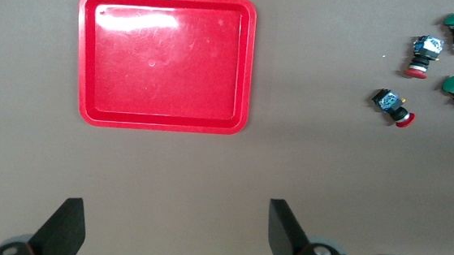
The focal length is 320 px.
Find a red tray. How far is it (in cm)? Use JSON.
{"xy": [167, 60], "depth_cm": 63.1}
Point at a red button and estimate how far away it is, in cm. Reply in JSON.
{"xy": [394, 106], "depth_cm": 61.5}
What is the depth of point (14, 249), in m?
0.11
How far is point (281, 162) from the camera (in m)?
0.67
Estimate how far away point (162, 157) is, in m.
0.67
